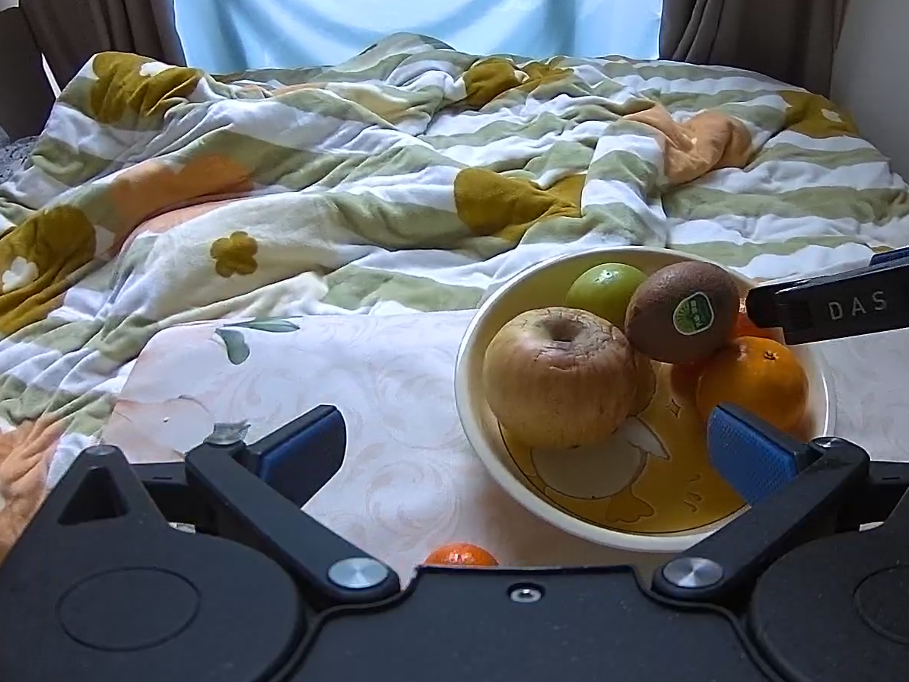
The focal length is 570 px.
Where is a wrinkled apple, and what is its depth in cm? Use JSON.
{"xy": [564, 377], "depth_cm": 23.3}
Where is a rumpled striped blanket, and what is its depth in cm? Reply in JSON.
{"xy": [374, 176], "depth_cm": 76.5}
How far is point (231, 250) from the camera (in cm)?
63.9
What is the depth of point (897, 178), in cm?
80.3
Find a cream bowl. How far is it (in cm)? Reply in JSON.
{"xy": [823, 404], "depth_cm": 25.5}
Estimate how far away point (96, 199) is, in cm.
68.1
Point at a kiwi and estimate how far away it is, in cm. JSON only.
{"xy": [682, 313], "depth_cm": 24.5}
